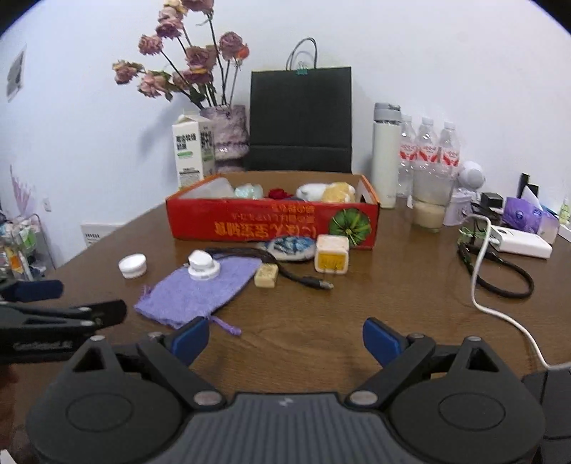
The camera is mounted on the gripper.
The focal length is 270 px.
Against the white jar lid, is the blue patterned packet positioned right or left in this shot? Right
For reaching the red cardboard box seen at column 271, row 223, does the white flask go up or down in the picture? Down
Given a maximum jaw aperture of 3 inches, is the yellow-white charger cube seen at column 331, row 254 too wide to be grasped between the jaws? No
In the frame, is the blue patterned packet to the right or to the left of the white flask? Left
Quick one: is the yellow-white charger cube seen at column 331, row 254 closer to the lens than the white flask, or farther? Closer
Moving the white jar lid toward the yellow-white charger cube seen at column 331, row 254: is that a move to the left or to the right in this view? Right
